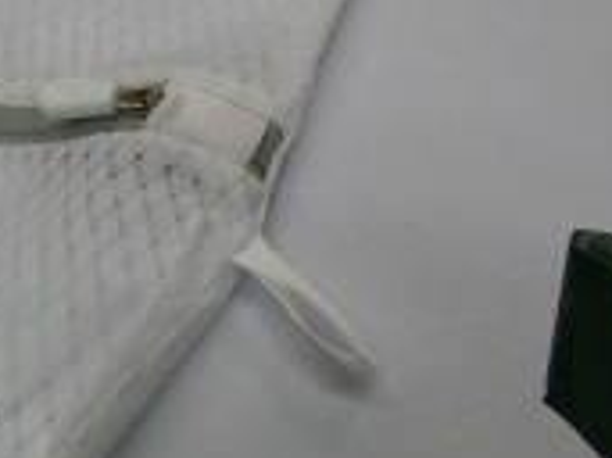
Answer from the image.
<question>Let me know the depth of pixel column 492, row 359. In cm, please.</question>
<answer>14.3 cm</answer>
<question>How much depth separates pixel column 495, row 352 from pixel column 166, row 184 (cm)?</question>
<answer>3.3 cm</answer>
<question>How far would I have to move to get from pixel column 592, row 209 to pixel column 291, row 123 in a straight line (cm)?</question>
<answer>6.9 cm</answer>
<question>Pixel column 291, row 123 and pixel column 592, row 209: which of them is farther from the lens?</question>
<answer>pixel column 291, row 123</answer>
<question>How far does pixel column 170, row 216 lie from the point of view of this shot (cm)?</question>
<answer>17.1 cm</answer>
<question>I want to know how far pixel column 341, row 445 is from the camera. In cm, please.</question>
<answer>13.5 cm</answer>
